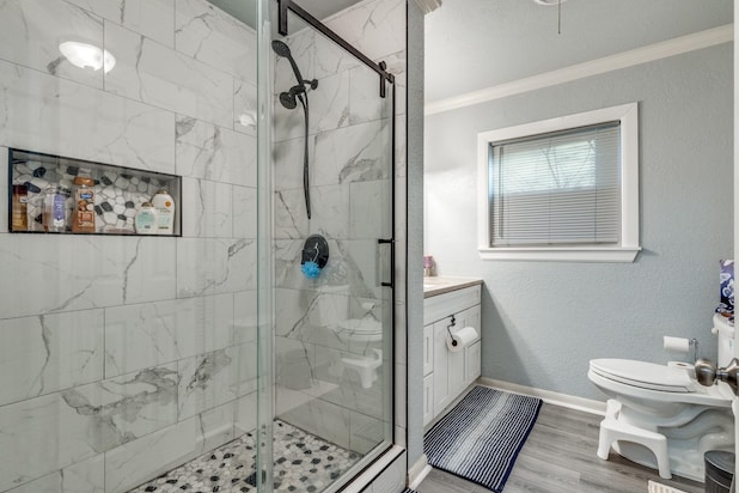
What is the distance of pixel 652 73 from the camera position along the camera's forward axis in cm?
225

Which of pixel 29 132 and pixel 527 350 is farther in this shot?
pixel 527 350

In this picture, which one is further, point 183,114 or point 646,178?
point 646,178

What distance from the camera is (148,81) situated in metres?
1.57

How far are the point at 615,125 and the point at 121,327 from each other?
306 cm

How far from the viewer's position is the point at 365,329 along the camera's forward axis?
167 cm

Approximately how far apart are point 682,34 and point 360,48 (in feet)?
6.30

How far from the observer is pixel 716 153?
6.81 feet

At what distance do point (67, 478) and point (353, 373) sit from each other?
1.15 metres

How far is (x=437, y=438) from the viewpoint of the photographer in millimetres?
2067

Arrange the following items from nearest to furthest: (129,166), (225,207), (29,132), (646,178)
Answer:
1. (29,132)
2. (129,166)
3. (225,207)
4. (646,178)

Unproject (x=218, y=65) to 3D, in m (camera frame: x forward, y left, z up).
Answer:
(1.78, 0.76, 0.91)

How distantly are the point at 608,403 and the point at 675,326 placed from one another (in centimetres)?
62

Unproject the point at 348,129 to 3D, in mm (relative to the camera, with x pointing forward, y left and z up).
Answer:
(1666, 100, 547)

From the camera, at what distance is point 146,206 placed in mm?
1614

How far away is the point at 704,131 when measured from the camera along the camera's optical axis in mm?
2105

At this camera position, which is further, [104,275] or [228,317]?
[228,317]

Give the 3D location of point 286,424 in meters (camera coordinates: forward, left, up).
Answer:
(1.62, 0.38, -0.82)

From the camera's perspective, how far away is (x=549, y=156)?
8.56 feet

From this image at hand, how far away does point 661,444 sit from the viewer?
5.79 ft

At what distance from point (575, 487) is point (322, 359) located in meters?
1.33

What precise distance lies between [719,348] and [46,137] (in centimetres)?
331

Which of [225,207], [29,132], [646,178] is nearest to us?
[29,132]
